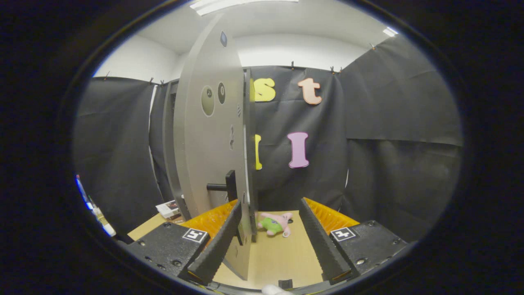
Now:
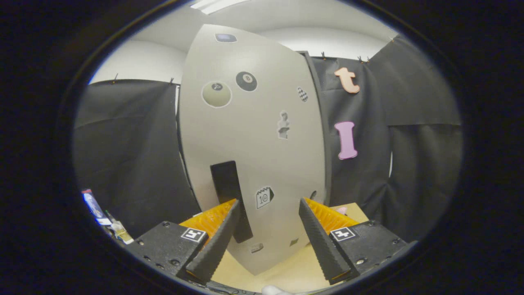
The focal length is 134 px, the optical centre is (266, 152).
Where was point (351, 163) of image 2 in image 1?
[303, 172]
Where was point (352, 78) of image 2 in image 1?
[316, 89]
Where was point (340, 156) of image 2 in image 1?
[291, 165]
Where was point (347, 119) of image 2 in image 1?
[302, 129]
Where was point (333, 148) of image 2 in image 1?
[285, 157]
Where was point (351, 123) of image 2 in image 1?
[305, 134]
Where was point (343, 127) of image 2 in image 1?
[295, 137]
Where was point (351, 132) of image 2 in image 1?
[304, 142]
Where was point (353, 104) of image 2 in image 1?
[312, 115]
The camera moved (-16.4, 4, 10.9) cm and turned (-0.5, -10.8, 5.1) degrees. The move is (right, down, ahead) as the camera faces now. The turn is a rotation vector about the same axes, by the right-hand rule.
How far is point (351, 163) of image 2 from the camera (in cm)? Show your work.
Same point in image 1: (303, 172)
Lens distortion: too large to triangulate
Estimated depth ≈ 92.7 cm
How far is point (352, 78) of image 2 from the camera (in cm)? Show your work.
Same point in image 1: (316, 89)
Lens distortion: too large to triangulate
Estimated depth ≈ 79.9 cm
